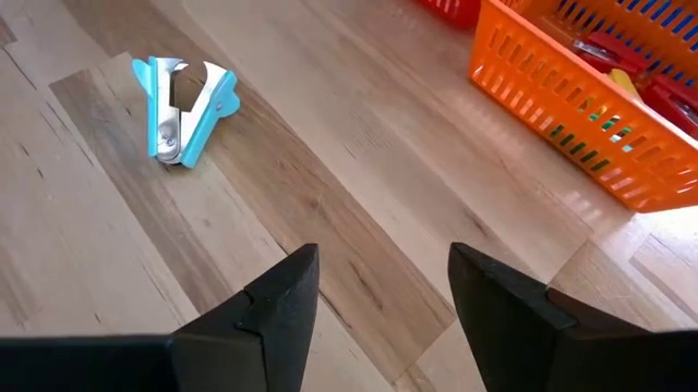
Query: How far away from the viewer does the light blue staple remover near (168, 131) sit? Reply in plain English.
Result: The distance from the camera to the light blue staple remover near (168, 131) comes out to 6.8 inches.
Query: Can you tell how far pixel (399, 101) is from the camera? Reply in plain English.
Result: In this image, the depth of pixel (399, 101) is roughly 8.3 inches.
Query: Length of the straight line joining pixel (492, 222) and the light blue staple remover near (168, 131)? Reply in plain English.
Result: Measured in 3D, the distance from pixel (492, 222) to the light blue staple remover near (168, 131) is 6.6 inches.
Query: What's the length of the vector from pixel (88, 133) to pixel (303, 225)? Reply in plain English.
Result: In the real scene, pixel (88, 133) and pixel (303, 225) are separated by 4.8 inches, point to point.
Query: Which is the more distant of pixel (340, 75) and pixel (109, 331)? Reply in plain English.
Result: Between pixel (340, 75) and pixel (109, 331), the more distant from the lens is pixel (340, 75).
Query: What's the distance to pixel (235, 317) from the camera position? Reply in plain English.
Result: Looking through the camera, pixel (235, 317) is about 2.5 inches away.
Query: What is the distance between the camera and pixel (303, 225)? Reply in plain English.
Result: Pixel (303, 225) appears at a camera distance of 6.8 inches.
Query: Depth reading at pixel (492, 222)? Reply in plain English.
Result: The distance from the camera to pixel (492, 222) comes out to 7.2 inches.
